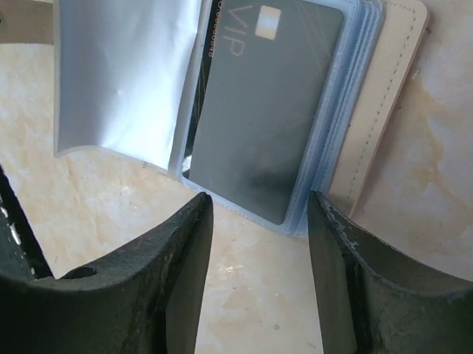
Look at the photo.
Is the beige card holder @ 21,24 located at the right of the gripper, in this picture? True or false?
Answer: False.
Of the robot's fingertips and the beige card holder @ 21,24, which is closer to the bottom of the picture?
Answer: The robot's fingertips.
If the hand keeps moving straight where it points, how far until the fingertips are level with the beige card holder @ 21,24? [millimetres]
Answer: 78 millimetres.
